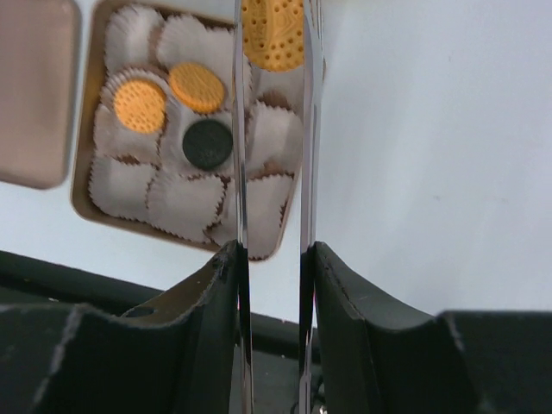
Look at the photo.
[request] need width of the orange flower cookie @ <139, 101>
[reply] 45 millimetres.
